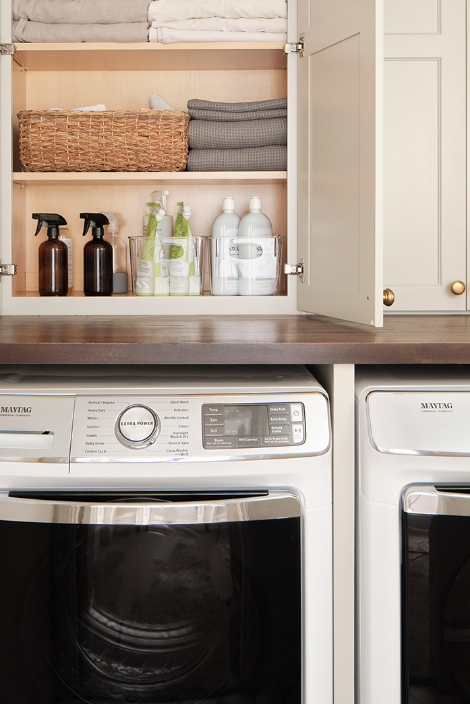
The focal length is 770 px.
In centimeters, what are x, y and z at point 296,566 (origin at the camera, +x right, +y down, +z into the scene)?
(10, 35, 125)

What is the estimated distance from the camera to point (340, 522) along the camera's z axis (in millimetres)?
1324

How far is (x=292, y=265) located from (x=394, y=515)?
830 millimetres

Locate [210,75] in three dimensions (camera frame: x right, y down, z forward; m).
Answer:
(-0.07, -0.77, 2.15)

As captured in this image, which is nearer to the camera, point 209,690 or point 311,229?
point 209,690

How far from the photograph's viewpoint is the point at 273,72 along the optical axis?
7.15 feet

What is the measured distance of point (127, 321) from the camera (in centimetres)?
173

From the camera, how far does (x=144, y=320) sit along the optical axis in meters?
1.79

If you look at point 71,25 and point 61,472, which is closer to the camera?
point 61,472

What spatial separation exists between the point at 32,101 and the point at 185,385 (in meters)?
1.24

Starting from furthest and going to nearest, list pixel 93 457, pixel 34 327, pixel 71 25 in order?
pixel 71 25
pixel 34 327
pixel 93 457

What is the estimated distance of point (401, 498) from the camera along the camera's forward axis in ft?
4.17

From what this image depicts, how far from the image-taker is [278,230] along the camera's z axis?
219 cm

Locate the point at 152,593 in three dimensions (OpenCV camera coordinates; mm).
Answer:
(-131, 384, 1201)

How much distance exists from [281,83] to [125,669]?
1.62 metres

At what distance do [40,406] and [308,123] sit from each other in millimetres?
1020

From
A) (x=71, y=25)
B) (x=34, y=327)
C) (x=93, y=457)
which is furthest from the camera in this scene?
(x=71, y=25)

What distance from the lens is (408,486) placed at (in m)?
1.27

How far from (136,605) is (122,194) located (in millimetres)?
1275

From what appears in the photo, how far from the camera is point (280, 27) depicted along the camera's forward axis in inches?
76.7

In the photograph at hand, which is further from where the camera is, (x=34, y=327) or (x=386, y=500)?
(x=34, y=327)

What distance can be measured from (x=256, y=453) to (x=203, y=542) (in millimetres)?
164

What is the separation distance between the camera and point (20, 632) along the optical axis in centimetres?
121
